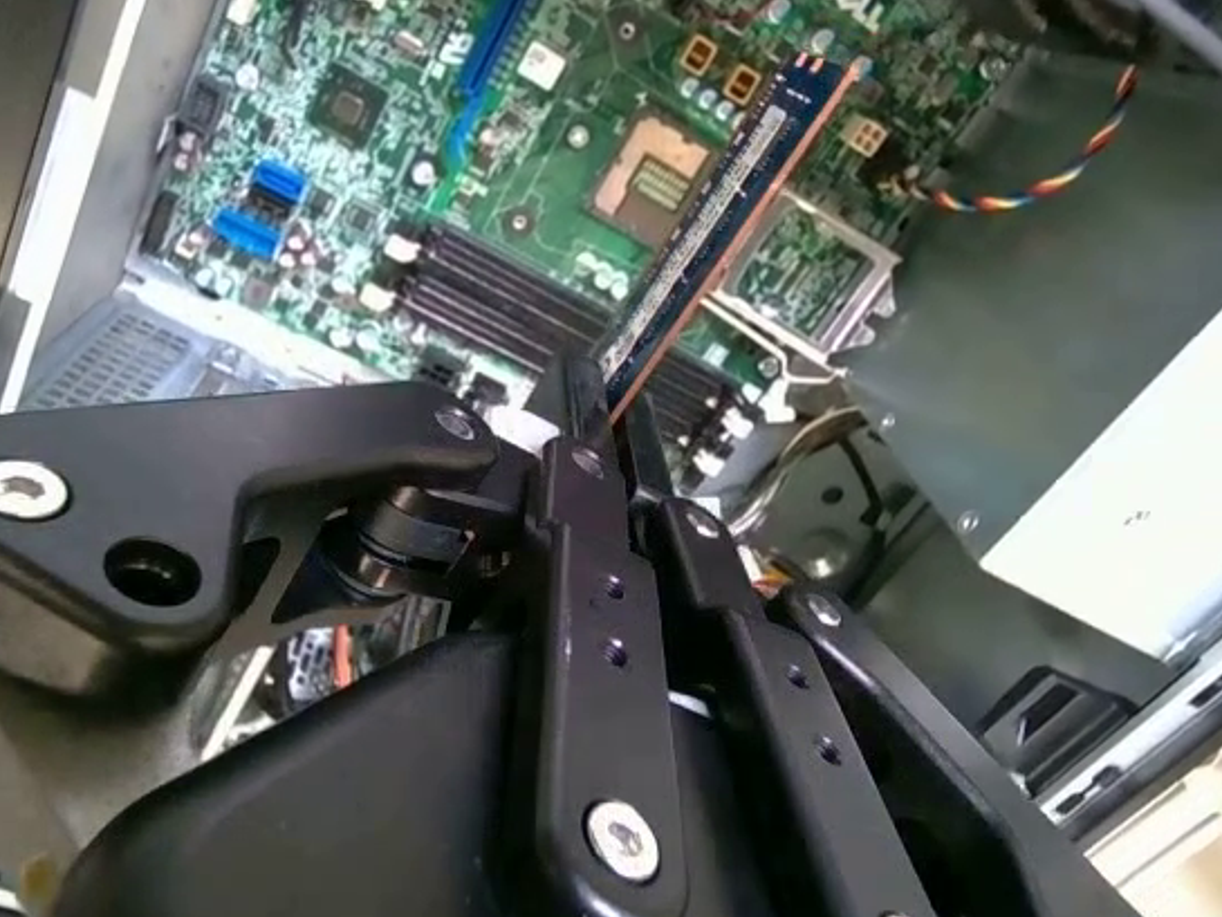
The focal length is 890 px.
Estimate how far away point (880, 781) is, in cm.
10.0
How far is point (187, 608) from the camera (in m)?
0.066
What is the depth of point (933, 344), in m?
0.298
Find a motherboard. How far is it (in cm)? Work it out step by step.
Pixel: (451, 119)
Endpoints: (212, 26), (903, 228)
Size in the image = sqrt((903 - 212)^2 + (228 - 26)^2) = 720 px
Physical size ≈ 25.7 cm
Depth = focal length * physical size / size in the image = 890 * 25.7 / 720 = 31.8 cm
